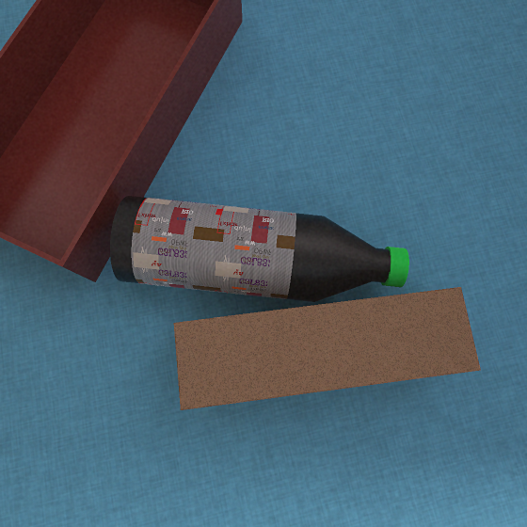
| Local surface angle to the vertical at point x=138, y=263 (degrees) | 45 |
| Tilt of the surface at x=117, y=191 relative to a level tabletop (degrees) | 90 |
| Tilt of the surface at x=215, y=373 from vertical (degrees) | 90 |
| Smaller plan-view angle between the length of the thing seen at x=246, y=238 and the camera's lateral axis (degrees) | 6 |
